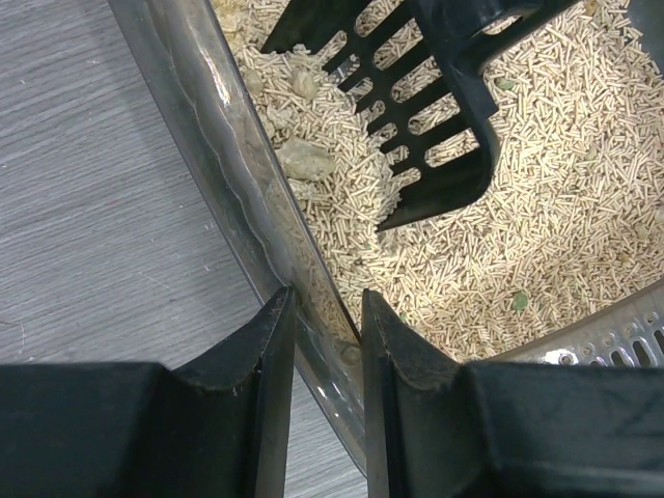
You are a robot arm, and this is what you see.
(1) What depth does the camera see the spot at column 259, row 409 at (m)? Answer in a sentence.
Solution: The spot at column 259, row 409 lies at roughly 0.069 metres from the camera.
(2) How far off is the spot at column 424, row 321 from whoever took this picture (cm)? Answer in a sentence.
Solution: Measured from the camera, the spot at column 424, row 321 is 20.5 centimetres away.
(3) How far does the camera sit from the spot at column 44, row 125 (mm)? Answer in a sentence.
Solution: The camera sees the spot at column 44, row 125 at a depth of 198 millimetres.
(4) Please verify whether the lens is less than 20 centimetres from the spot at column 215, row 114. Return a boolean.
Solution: True
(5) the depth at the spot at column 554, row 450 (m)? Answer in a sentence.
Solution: Seen from the camera, the spot at column 554, row 450 lies at a depth of 0.030 metres.
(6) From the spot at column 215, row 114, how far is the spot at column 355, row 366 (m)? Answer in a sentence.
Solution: The direct distance between the spot at column 215, row 114 and the spot at column 355, row 366 works out to 0.093 metres.
